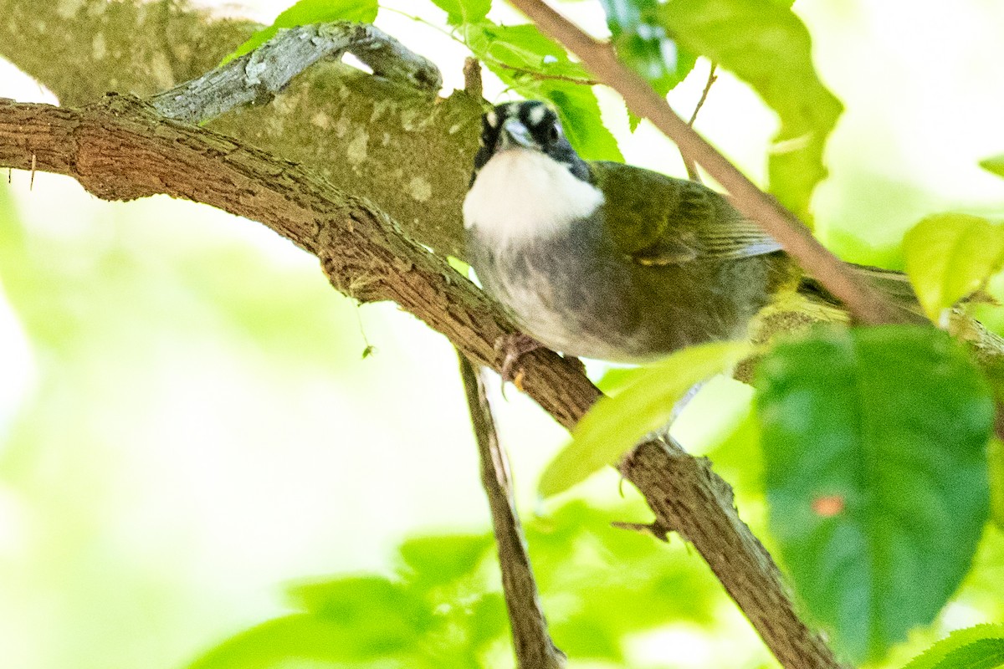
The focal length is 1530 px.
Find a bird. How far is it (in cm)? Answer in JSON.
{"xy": [607, 247], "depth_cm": 50.4}
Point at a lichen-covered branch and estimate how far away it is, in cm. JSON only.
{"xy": [289, 63], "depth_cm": 48.3}
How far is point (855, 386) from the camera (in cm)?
26.3
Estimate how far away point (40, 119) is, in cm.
44.9
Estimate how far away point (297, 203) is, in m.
0.45
